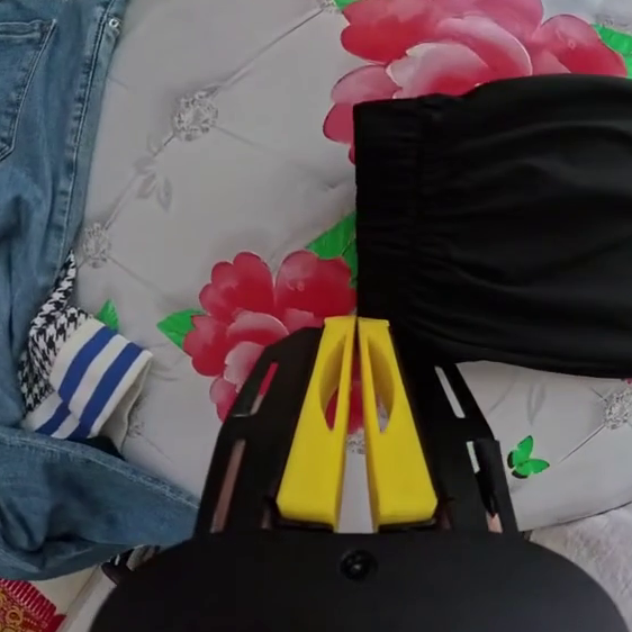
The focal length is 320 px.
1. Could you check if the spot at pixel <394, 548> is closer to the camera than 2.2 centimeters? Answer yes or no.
No.
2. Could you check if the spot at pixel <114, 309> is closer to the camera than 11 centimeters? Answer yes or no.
No.
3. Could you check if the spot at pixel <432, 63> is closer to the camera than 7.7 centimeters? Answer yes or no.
No.
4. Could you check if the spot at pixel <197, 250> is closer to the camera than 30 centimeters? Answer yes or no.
Yes.
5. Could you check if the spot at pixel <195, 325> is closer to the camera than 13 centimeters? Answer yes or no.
No.
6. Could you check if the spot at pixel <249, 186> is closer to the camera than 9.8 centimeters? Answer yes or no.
No.
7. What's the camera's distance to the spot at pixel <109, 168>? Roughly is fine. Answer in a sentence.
The picture puts the spot at pixel <109, 168> at a depth of 19 centimeters.
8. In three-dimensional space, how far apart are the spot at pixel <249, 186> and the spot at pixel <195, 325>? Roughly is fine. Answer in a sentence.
The spot at pixel <195, 325> lies at a distance from the spot at pixel <249, 186> of about 9 centimeters.
